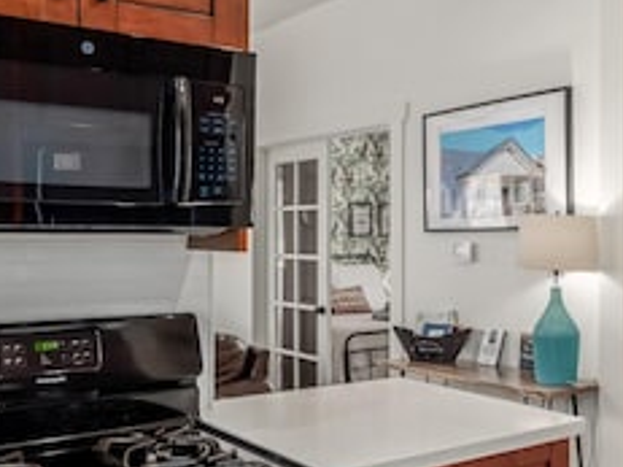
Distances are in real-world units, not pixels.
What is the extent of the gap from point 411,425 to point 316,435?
26 centimetres

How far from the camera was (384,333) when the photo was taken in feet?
17.0

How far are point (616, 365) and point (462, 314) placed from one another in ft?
3.56

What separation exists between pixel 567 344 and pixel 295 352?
9.61ft

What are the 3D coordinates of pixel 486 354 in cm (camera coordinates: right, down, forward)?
(85, 58, 412)

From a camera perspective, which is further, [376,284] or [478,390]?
[376,284]

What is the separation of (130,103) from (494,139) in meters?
2.62

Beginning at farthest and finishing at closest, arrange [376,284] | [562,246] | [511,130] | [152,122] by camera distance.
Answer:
1. [376,284]
2. [511,130]
3. [562,246]
4. [152,122]

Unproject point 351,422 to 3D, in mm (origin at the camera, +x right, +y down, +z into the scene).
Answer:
(107, 486, 2214)

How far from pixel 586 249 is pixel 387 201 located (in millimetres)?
1966

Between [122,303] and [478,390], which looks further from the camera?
[478,390]

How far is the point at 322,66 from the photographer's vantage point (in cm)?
565

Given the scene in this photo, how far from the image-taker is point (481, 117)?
13.8 feet

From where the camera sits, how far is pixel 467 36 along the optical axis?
434cm

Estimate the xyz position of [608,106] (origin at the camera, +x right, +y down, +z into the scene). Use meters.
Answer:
(1.23, -0.52, 3.46)

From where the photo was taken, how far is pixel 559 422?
7.38ft

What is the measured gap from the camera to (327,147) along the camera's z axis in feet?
18.8

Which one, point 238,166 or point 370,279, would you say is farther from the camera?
point 370,279

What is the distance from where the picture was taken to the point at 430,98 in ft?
15.1

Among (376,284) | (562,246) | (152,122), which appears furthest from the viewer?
(376,284)

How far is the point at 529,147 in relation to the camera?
3.92 m

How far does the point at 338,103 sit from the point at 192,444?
374cm

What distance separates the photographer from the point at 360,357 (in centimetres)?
525
